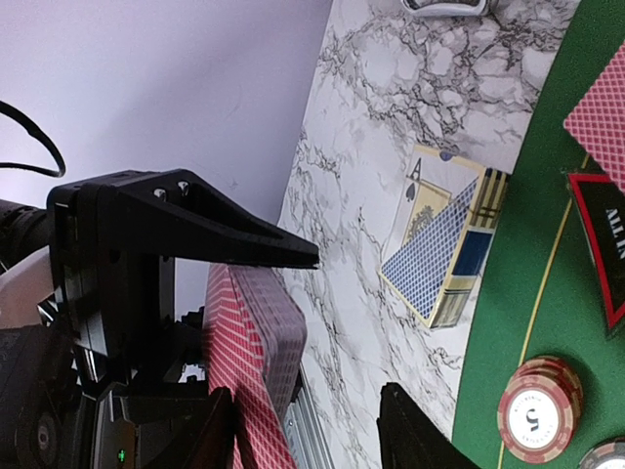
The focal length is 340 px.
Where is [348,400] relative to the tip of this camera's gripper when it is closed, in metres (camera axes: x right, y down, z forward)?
(0.039, 0.103, 0.189)

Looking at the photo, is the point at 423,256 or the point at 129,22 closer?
the point at 423,256

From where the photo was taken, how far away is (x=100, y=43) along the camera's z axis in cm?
38.3

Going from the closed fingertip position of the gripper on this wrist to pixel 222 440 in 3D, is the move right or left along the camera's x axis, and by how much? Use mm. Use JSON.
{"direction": "left", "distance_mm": 23}

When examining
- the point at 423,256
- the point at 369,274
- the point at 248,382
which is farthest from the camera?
the point at 369,274

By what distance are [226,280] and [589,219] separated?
0.445ft

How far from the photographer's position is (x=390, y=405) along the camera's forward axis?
8.3cm

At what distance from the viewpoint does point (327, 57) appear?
409 millimetres

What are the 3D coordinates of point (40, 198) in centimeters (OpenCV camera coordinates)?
(-47.5, -6.0, 47.6)

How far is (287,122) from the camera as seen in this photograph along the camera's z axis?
1.722ft

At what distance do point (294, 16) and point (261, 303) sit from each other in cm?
48.4

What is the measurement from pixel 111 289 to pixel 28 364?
0.173 ft

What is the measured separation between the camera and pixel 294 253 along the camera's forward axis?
0.120m

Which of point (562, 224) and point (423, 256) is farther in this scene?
point (423, 256)

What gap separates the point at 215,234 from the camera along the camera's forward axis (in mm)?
109

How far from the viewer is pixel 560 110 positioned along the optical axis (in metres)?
0.114

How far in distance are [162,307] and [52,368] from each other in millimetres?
94

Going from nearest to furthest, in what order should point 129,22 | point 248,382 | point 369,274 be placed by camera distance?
point 248,382 → point 369,274 → point 129,22

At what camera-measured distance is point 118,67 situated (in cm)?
41.3

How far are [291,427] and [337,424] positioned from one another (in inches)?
6.47

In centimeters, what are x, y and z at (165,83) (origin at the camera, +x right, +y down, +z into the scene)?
(-21.0, -22.5, 44.7)

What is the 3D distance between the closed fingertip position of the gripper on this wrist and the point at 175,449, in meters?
0.045

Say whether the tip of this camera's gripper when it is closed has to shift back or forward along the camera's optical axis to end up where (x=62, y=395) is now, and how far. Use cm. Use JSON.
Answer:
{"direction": "back", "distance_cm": 2.2}

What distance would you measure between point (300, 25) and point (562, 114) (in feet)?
1.435

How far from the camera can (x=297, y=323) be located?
0.275ft

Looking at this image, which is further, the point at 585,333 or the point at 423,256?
the point at 423,256

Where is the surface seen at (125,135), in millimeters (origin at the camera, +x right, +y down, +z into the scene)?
(-288, -155, 474)
